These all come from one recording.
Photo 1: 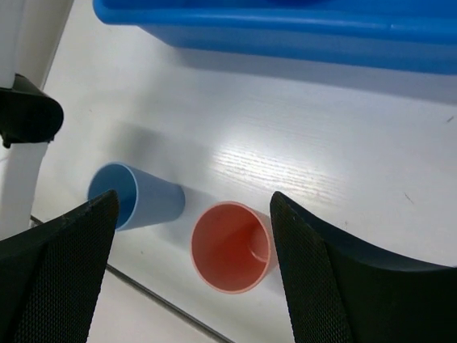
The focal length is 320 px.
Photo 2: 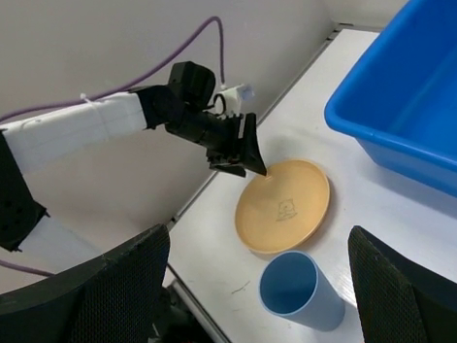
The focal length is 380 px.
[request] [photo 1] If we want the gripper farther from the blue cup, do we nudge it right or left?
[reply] right
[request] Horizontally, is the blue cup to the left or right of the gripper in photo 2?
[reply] right
